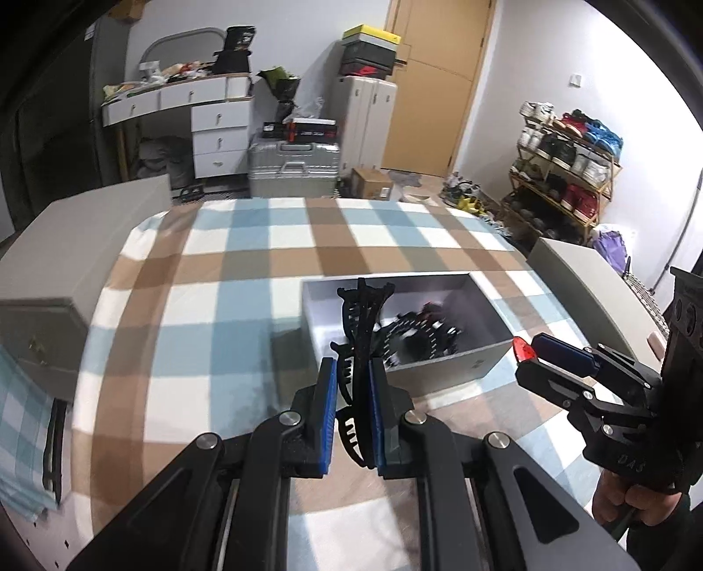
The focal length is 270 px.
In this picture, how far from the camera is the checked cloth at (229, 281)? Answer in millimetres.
about 296 millimetres
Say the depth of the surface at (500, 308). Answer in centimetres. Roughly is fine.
about 34 centimetres
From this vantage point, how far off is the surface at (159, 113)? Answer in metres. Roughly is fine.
about 1.16 metres
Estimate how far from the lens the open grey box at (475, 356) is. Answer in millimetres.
about 203 millimetres
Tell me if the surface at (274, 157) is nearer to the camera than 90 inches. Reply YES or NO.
YES
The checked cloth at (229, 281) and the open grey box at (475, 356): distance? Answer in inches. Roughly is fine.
about 11 inches
